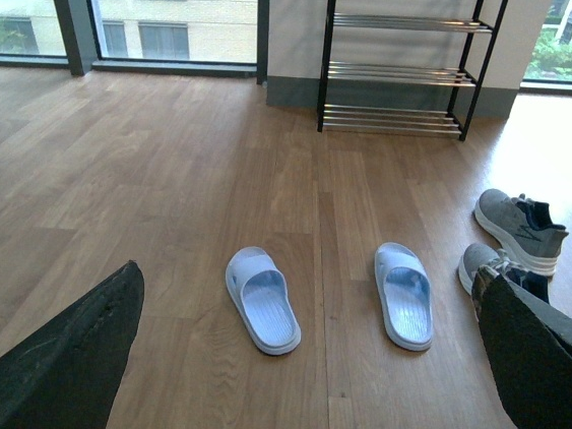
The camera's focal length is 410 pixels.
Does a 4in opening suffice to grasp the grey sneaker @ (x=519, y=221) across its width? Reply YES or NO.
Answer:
NO
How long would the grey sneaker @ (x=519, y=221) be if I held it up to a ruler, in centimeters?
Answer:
Roughly 19.0cm at its longest.
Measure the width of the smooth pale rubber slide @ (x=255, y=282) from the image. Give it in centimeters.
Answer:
roughly 9.6cm
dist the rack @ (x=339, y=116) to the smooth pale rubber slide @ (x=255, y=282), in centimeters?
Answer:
About 89.2cm.
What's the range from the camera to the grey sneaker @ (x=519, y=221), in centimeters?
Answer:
I'd say 85.1cm.
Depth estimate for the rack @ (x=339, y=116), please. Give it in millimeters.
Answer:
Close to 1480mm.
